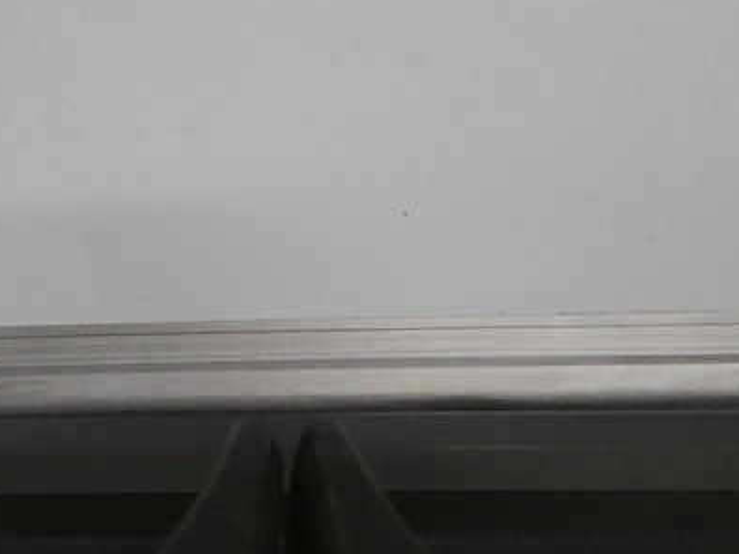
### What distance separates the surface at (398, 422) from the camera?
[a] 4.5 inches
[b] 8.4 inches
[b]

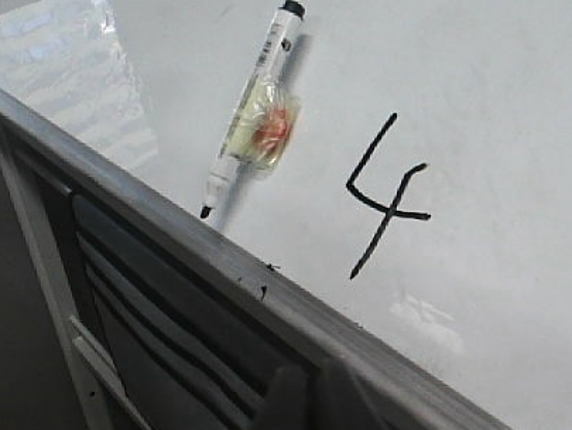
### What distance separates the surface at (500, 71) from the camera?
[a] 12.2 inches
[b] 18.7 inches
[a]

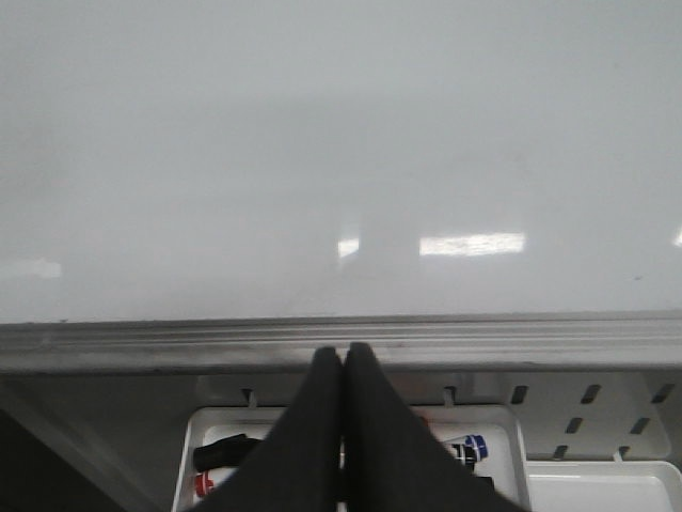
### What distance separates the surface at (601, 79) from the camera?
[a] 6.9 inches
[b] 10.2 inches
[a]

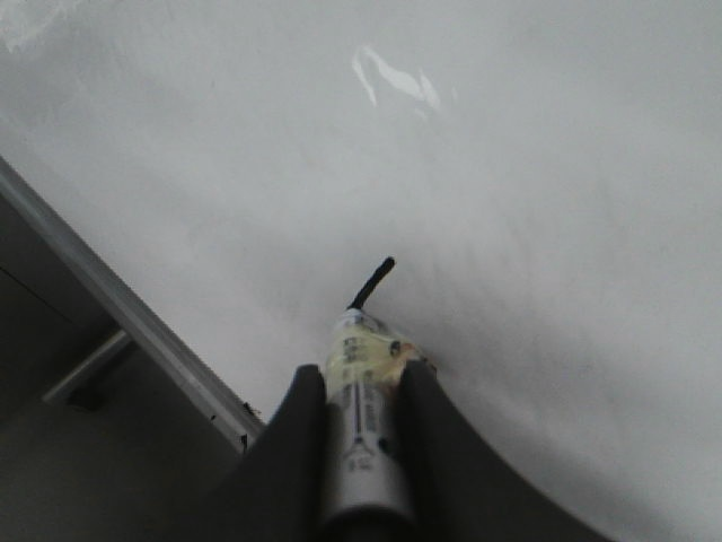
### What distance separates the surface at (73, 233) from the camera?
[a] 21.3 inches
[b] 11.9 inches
[b]

